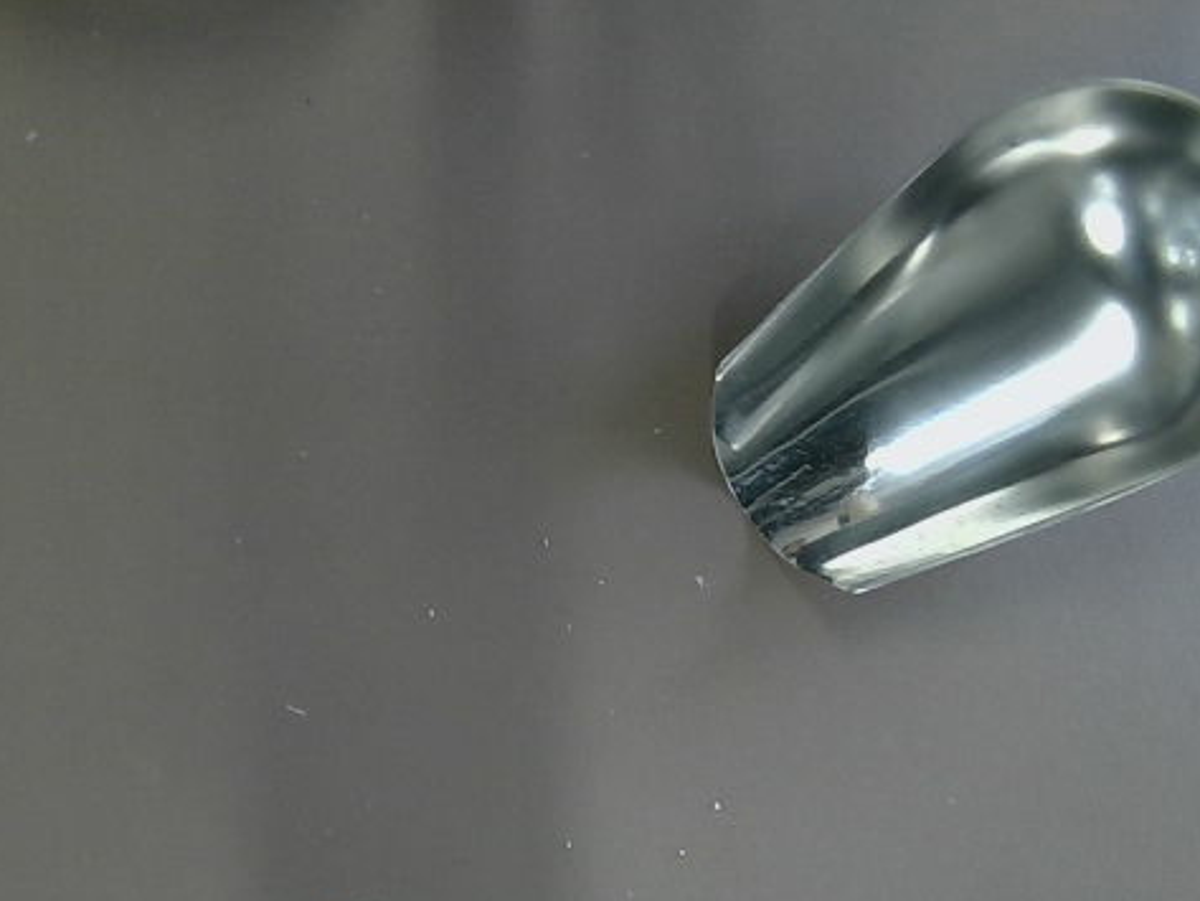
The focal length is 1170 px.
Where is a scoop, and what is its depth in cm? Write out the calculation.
Position in the image: (1005, 336)
Edge pixels: (1050, 97), (1188, 457)
Span in the image = √((1188 - 1050)² + (457 - 97)²) = 386 px
True span ≈ 9.4 cm
Depth = focal length · true span / span in the image = 1170 · 9.4 / 386 = 28.5 cm
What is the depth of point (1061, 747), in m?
0.322
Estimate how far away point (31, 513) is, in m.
0.326
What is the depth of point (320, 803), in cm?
32.7
